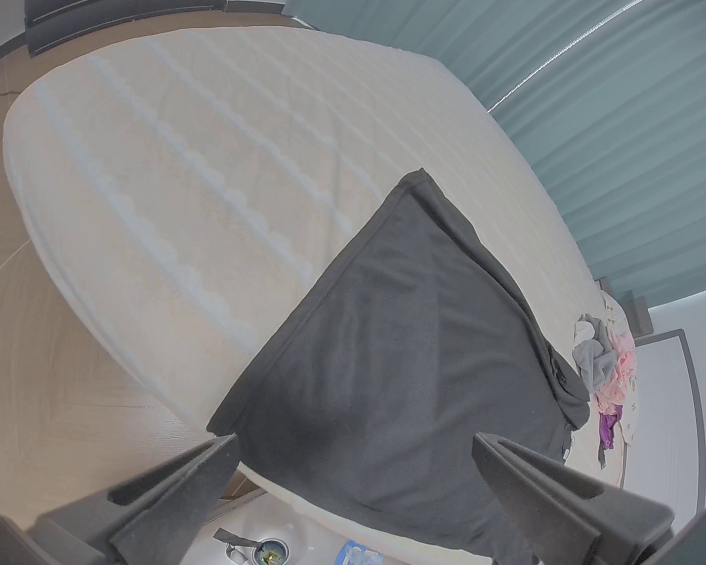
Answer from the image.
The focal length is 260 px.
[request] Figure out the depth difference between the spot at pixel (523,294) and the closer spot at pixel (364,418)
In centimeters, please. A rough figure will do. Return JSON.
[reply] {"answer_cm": 25}
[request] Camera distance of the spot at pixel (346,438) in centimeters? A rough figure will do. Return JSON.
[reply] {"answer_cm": 18}
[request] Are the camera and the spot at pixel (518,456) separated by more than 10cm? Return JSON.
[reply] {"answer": false}
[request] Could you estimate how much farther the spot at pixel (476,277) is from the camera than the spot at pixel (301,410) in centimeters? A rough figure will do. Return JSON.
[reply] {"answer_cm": 18}
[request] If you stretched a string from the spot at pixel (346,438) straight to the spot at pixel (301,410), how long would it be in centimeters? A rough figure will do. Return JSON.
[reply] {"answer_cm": 4}
